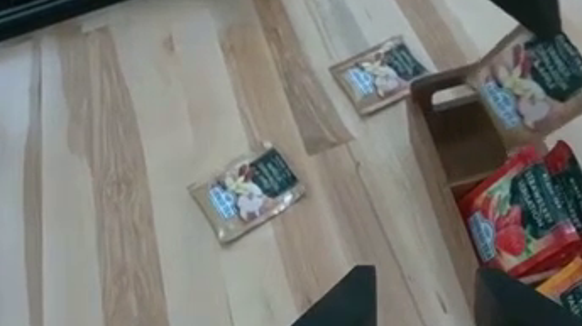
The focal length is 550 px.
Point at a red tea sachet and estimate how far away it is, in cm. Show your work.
Pixel: (525, 235)
Endpoints: (496, 174), (538, 266)
Size in the image = √((538 − 496)² + (266 − 174)²) = 101 px
Physical size ≈ 6.5 cm
Distance from the camera = focal length × physical size ÷ size in the image = 550 × 6.5 ÷ 101 = 35.4 cm
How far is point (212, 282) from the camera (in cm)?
39.6
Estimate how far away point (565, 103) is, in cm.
31.3
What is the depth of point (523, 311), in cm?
8.3
